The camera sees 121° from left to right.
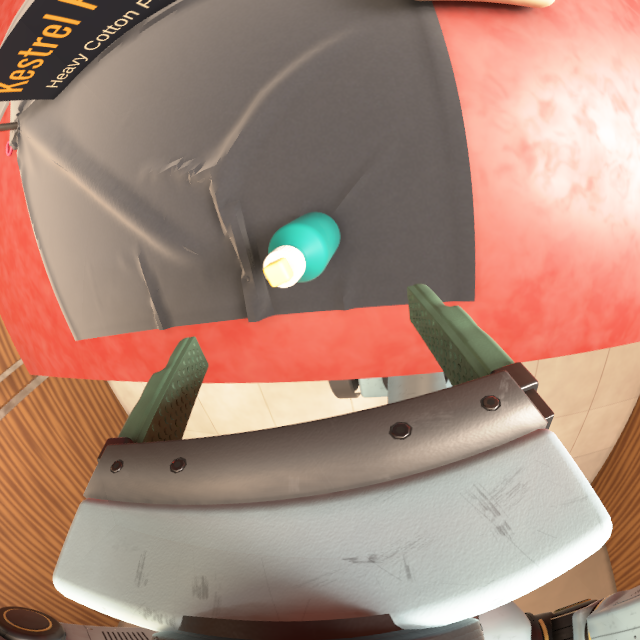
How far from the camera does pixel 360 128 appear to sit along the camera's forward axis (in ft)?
0.829

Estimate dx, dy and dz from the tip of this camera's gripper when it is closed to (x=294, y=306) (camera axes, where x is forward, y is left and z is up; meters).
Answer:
(0.205, 0.021, 0.020)

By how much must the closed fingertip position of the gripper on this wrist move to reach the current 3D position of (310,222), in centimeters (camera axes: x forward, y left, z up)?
(9.3, -0.1, 8.6)

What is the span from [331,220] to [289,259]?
0.357 feet

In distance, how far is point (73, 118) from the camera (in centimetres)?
28.2

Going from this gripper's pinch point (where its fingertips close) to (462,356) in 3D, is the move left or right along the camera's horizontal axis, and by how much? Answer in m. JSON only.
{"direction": "right", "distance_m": 0.056}

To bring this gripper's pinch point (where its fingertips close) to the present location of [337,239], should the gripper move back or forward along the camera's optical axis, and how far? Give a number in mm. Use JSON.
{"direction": "forward", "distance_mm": 136}

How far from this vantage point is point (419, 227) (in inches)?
11.31

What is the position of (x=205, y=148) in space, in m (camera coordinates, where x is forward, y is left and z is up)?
(0.287, 0.129, 0.194)

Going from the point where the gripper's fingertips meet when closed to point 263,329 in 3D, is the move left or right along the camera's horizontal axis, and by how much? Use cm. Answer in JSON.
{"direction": "left", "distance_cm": 6.3}

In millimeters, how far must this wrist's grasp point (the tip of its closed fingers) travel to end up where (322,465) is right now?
102

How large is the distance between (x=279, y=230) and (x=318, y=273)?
0.157 feet

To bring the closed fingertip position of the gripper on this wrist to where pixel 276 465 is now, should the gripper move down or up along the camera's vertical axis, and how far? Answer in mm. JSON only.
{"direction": "down", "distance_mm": 25}

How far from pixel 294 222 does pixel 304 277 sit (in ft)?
0.153

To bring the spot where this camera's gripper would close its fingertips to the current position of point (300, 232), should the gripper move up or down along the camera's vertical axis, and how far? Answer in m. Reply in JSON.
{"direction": "up", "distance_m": 0.073}

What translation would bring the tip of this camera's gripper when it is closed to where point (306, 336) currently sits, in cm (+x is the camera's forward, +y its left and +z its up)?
(22.4, 0.7, -1.6)

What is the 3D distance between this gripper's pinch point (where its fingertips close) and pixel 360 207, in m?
0.189

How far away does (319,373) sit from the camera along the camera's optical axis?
15.71 inches

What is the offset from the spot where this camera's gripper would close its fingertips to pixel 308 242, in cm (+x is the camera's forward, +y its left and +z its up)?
(7.7, 0.0, 6.4)

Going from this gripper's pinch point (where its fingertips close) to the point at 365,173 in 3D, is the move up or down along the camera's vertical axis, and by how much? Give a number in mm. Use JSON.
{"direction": "up", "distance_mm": 148}
